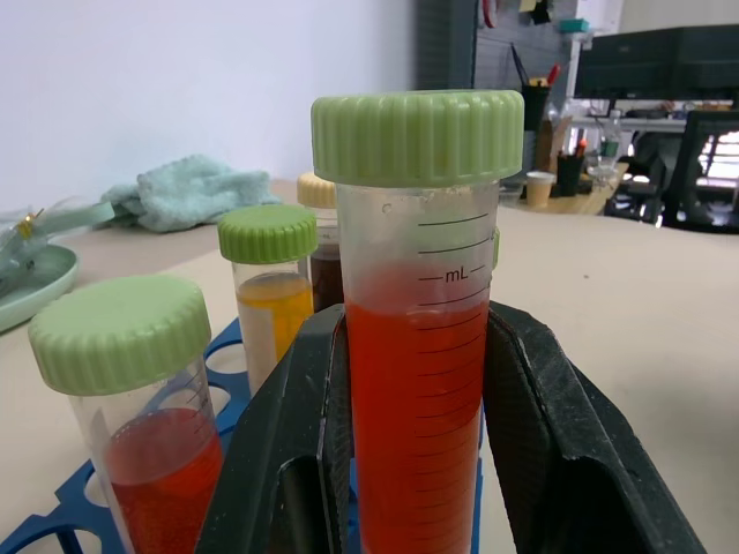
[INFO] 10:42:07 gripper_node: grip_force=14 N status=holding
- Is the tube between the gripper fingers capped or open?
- Capped
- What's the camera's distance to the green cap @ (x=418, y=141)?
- It's 0.063 meters away.
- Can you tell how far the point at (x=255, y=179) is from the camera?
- It's 0.603 meters away.
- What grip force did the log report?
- The log reported a grip force of 14 N.
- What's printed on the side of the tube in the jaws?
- Black graduation lines and "mL"
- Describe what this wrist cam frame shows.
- A black two-finger gripper holds a capped tube of red-orange liquid above a table, with other capped tubes in a blue rack and a desk with monitors in the background.
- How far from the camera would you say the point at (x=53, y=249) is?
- Somewhere near 0.394 meters.
